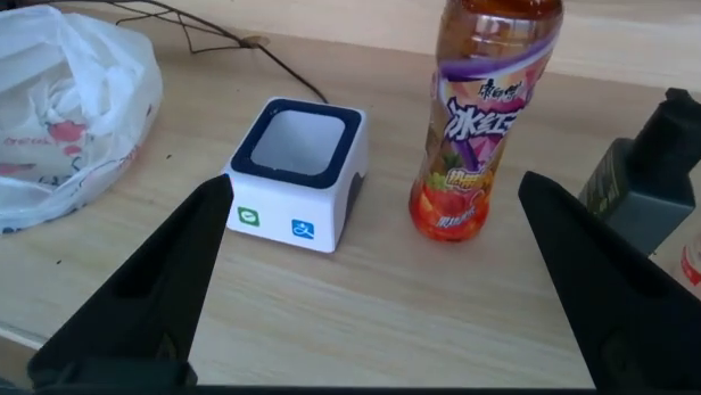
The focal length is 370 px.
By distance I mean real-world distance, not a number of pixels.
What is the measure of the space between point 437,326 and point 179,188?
0.27m

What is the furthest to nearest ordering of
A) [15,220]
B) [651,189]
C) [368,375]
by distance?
[15,220], [368,375], [651,189]

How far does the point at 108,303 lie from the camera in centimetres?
7.1

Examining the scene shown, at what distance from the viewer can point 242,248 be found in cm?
30.7

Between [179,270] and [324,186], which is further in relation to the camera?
[324,186]

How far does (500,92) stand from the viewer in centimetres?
20.3

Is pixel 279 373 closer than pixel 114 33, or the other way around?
pixel 279 373

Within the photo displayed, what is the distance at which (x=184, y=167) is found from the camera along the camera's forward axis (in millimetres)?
380

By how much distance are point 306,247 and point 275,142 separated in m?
0.09

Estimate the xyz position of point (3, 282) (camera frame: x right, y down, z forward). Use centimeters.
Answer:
(-27.0, 6.7, 28.9)

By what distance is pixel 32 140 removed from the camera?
410mm

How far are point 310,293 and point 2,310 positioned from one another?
22.7 cm

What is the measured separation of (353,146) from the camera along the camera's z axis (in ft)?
0.98

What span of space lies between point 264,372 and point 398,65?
0.43 metres

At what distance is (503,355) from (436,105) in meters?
0.17

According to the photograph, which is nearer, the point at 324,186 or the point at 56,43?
the point at 324,186

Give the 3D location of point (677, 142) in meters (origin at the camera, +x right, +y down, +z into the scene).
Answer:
(0.171, -0.029, 0.192)

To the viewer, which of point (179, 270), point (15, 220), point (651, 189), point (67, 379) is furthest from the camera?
point (15, 220)

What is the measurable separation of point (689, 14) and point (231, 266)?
0.55m

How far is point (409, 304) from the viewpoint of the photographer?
272 millimetres

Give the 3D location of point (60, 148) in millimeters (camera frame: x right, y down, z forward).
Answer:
(-313, -53, 400)

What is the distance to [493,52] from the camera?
0.19 metres

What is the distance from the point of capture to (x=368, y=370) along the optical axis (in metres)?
0.24
